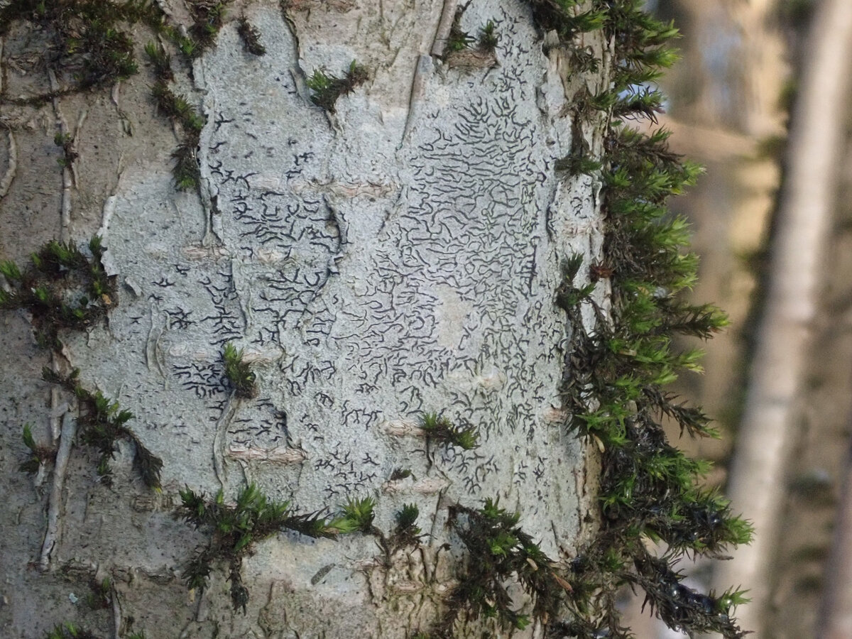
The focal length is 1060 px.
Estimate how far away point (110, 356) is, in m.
0.17
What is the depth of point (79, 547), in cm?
16.7
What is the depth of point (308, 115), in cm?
16.7
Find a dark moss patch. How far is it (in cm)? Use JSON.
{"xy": [106, 429], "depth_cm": 16.4}
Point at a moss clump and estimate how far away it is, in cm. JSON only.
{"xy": [239, 533], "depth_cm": 16.2}
